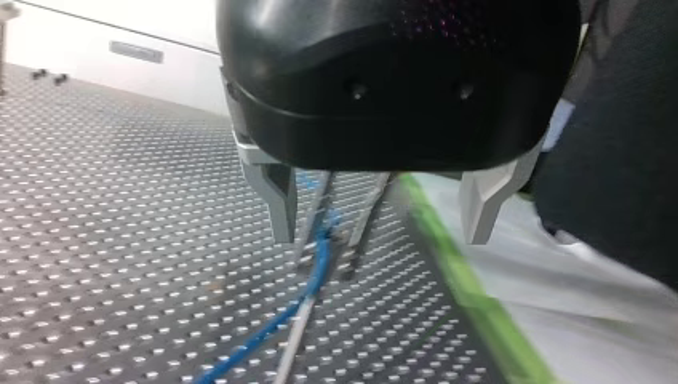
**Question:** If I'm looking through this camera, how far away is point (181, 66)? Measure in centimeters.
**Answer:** 118.5 cm

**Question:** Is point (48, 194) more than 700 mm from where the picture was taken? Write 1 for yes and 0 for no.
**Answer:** 0

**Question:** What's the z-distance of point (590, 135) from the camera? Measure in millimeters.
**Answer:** 824 mm

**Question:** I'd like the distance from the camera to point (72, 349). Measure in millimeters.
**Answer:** 284 mm

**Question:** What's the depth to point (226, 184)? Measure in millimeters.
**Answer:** 564 mm

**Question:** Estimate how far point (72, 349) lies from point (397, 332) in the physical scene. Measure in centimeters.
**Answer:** 23.1 cm

